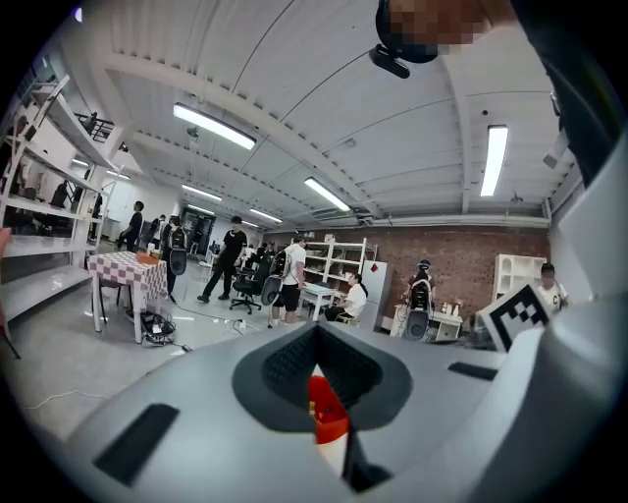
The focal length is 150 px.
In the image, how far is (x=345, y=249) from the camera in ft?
13.352

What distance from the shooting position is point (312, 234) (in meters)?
4.820

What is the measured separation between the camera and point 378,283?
2.776 metres

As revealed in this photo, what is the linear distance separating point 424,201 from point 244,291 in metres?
3.955

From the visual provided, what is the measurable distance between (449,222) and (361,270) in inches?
81.40

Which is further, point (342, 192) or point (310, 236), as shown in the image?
point (310, 236)

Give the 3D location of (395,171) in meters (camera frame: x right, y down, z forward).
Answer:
(1.297, -1.267, 2.016)

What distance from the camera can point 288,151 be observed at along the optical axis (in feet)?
6.934

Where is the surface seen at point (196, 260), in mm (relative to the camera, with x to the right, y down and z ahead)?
(-4207, 361, 4448)

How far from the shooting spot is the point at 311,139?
5.931 feet

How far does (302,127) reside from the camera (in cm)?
159.6

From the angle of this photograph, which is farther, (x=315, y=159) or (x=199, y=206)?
(x=199, y=206)

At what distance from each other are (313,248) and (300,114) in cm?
386.0

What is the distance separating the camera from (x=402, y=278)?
2.934 m

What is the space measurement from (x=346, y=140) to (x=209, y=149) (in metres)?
2.550

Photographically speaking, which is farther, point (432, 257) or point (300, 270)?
point (432, 257)

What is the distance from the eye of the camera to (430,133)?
1.157 metres

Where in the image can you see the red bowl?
(325,405)
